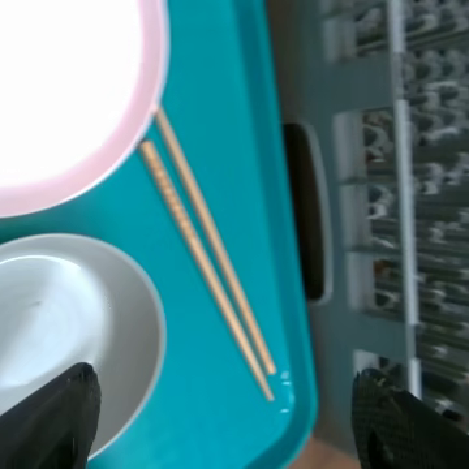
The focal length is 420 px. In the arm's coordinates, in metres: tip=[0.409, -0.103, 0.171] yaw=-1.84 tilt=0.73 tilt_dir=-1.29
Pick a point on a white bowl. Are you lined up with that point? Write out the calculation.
White bowl: at (48, 305)
Going straight down, the gripper lands at: (37, 273)
Offset right in the image ≈ 0.006 m
Offset up in the image ≈ -0.019 m
Image right, in the arm's axes = (cos(yaw), sin(yaw)) = (cos(-1.84), sin(-1.84)) = (-0.266, -0.964)
Image up, in the arm's axes = (-sin(yaw), cos(yaw)) = (0.964, -0.266)
Move = offset right × image right + offset up × image up = 0.006 × (-0.266, -0.964) + (-0.019) × (0.964, -0.266) = (-0.020, -0.001) m
New position = tip + move = (0.409, -0.103) + (-0.020, -0.001) = (0.389, -0.104) m
Distance to move = √((-0.020)² + (-0.001)²) = 0.02002 m
Lined up (within 0.02 m)? 0.02002 ≥ 0.02, so no
